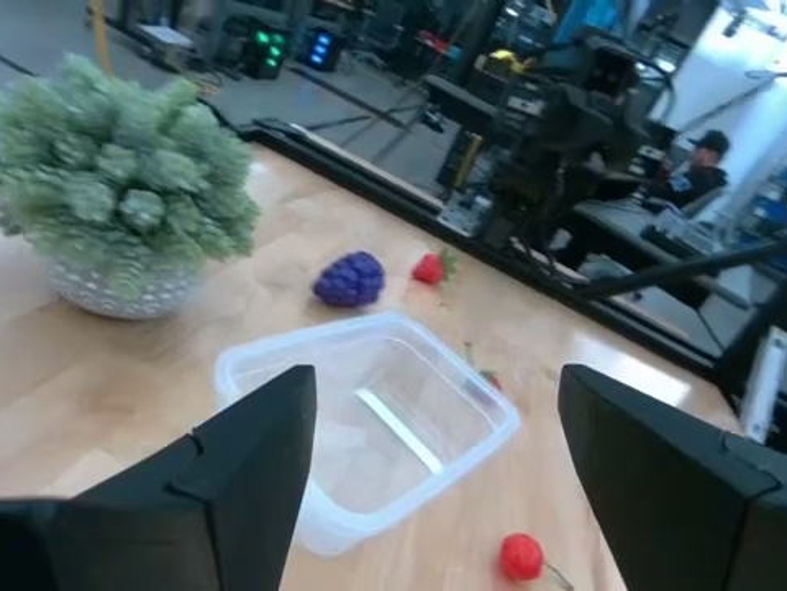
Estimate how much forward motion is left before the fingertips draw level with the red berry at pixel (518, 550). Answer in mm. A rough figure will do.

132mm

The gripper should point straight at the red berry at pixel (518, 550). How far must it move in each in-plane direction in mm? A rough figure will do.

59mm to the right, then 175mm down

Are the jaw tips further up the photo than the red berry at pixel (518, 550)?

yes

